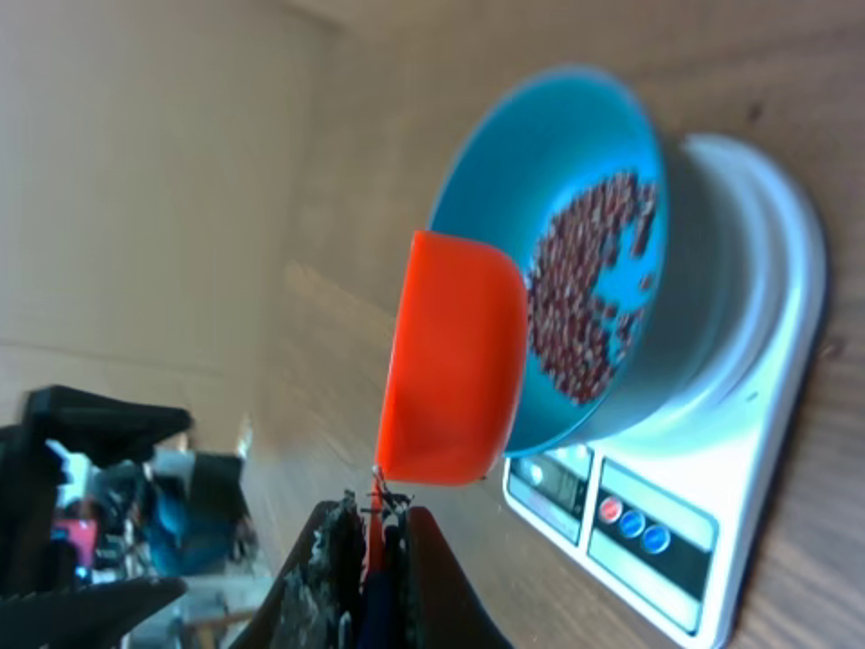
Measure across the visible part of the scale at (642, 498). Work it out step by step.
True size ≈ 19.7 cm
Edges: (601, 581), (806, 202)
Size in the image = sqrt((806 - 601)^2 + (581 - 202)^2) = 431 px
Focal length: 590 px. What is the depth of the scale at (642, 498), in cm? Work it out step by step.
Depth = focal length * true size / size in the image = 590 * 19.7 / 431 = 27.0 cm
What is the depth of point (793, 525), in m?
0.230
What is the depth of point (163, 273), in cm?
93.6
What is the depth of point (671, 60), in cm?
32.3
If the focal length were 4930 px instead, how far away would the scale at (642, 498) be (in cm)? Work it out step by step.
Depth = focal length * true size / size in the image = 4930 * 19.7 / 431 = 225.3 cm
